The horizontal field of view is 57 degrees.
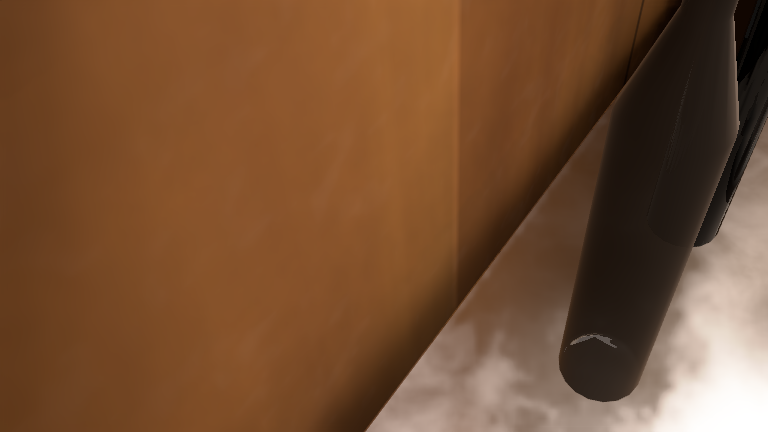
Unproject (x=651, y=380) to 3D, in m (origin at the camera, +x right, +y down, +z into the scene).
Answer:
(0.211, 0.130, 0.565)

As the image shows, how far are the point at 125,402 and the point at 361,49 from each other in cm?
26.0

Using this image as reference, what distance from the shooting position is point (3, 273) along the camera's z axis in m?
0.307

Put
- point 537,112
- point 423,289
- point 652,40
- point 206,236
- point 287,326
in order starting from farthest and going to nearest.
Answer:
point 652,40 → point 537,112 → point 423,289 → point 287,326 → point 206,236

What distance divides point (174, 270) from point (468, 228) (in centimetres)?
43.5

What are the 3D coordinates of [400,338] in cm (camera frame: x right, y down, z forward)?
(1.7, 12.7, 74.3)

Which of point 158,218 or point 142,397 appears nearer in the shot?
point 158,218

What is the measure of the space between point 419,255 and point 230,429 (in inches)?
9.98

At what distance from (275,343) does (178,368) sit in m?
0.100

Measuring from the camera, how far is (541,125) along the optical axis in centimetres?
84.7

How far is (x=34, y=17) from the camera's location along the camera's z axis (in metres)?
0.272

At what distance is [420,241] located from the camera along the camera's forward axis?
68.1cm

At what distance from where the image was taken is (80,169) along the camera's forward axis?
0.318 metres

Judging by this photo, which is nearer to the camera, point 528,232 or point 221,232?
point 221,232

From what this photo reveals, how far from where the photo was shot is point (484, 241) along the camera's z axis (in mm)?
846

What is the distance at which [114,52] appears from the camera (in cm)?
30.8

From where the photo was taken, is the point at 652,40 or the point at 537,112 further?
the point at 652,40

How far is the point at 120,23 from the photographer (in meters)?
0.305

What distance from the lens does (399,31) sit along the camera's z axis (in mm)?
495

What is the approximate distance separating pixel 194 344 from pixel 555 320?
1.018 feet

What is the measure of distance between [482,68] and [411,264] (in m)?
0.195

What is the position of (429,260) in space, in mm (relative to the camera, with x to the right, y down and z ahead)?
(46, 45, 722)

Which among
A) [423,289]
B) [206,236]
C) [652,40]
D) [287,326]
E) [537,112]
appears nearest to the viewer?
[206,236]
